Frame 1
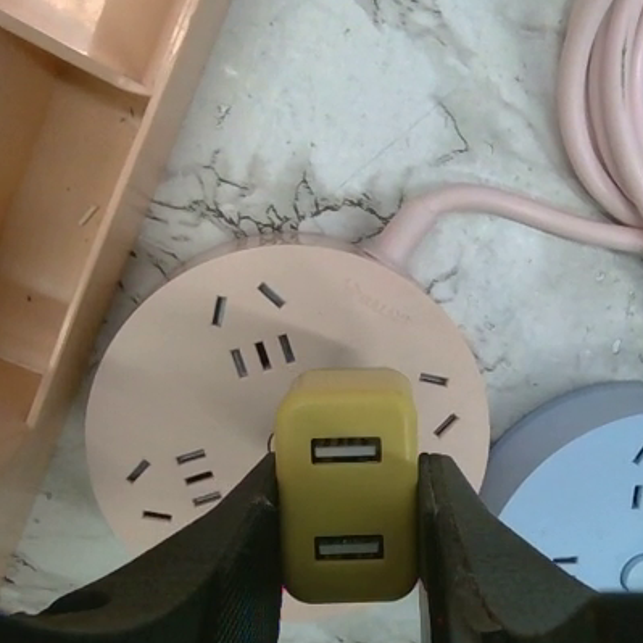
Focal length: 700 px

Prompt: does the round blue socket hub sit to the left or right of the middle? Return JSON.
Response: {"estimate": "right"}

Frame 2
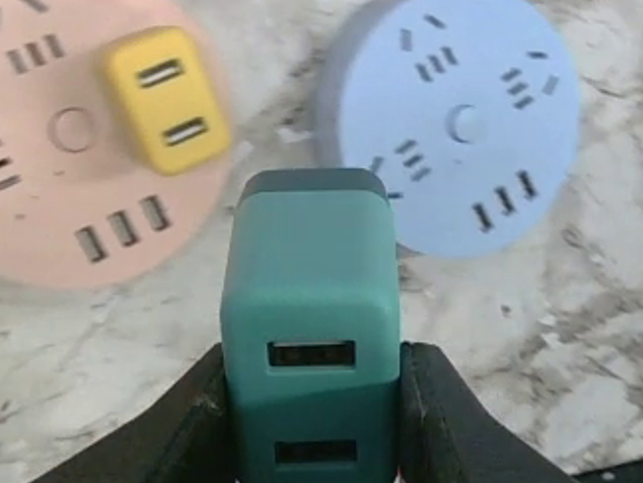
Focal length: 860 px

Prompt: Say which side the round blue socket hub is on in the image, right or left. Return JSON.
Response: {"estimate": "right"}

